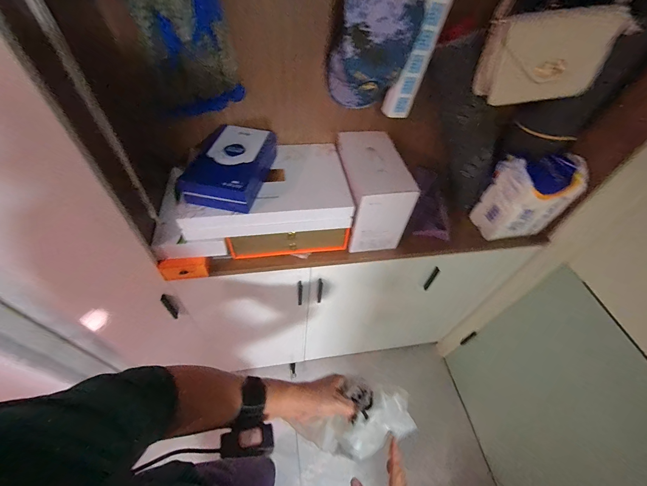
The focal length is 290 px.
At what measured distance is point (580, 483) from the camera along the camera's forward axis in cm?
88.8

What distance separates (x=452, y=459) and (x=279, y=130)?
4.668 feet

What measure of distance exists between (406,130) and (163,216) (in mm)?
694

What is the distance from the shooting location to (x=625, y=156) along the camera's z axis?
651 millimetres

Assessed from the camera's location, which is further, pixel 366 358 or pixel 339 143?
pixel 366 358

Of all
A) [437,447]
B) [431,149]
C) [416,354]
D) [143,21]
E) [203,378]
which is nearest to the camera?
[203,378]

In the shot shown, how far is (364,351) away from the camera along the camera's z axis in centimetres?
133.6

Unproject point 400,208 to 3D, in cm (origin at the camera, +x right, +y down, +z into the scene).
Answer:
(17.4, -7.8, 64.4)

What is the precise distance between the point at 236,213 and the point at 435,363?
1.335 metres

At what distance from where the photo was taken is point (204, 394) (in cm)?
40.0

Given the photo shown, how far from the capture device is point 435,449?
125.5cm

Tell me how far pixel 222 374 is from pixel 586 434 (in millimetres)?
1182

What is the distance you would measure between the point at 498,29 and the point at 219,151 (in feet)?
1.888

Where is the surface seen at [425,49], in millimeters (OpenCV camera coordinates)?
(202, -383, 567)

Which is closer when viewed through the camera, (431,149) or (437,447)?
(431,149)

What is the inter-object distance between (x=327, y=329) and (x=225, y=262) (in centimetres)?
63.6

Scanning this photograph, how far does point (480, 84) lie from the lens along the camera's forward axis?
1.931 ft

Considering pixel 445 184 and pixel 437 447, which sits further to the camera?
pixel 437 447

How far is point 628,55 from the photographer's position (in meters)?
0.588

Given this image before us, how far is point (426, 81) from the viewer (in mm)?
767

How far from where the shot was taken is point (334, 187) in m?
0.664

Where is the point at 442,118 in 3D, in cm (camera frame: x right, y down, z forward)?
(33.7, -35.2, 81.2)

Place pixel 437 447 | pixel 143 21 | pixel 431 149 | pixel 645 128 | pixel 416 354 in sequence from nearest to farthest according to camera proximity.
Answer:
pixel 143 21 < pixel 645 128 < pixel 431 149 < pixel 437 447 < pixel 416 354
